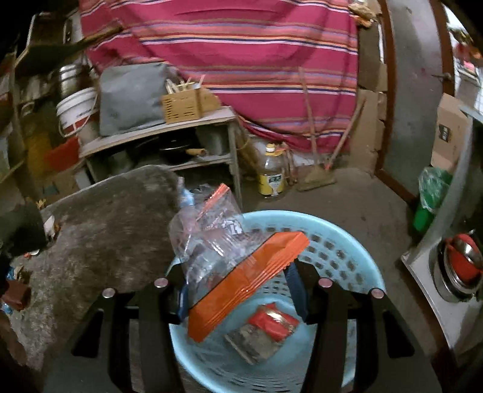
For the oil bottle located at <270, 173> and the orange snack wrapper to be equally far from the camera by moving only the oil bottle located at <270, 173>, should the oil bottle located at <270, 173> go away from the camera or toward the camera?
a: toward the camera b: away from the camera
a
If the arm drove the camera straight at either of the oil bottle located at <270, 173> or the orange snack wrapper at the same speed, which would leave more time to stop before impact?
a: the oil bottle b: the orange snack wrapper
a
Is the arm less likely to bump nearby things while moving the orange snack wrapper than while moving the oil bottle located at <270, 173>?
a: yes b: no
a
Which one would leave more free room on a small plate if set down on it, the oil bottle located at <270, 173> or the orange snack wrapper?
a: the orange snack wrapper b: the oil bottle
a
